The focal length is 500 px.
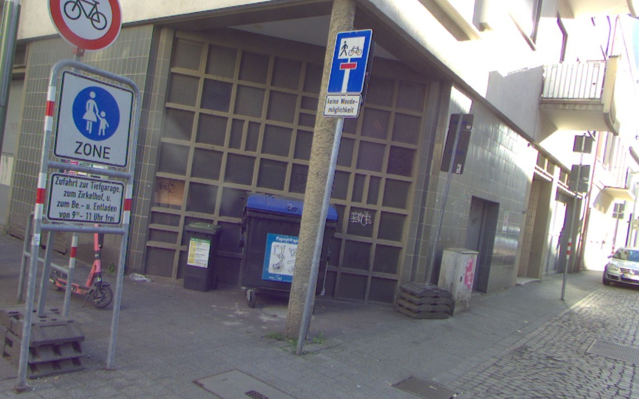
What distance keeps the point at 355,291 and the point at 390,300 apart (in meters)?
0.58

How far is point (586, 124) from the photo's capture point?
531 inches

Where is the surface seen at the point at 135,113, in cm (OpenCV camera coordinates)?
(-143, -64, 378)

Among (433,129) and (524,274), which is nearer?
(433,129)

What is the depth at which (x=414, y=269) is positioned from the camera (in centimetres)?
809

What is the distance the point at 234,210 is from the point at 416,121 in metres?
3.18

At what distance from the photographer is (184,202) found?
24.2 feet

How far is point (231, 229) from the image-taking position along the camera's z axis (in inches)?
297

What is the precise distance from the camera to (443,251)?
8.57m

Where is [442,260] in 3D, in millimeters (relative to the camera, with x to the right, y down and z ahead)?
(2042, 982, 8592)

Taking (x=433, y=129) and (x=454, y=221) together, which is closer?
(x=433, y=129)

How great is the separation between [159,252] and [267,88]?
2.89 metres

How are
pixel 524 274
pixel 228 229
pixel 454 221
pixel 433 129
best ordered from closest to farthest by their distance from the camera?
pixel 228 229
pixel 433 129
pixel 454 221
pixel 524 274

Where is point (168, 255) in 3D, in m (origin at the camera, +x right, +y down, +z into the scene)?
(-2.27, 0.81, 7.36)

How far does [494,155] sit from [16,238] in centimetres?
950

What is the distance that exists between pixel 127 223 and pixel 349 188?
15.0 feet

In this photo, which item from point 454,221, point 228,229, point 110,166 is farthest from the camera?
point 454,221

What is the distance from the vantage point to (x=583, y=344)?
309 inches

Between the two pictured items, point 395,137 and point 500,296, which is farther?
point 500,296

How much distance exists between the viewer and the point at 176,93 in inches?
288

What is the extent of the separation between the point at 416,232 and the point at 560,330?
3013 mm

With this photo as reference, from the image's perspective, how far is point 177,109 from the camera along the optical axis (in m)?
7.26

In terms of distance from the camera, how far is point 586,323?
9.76m
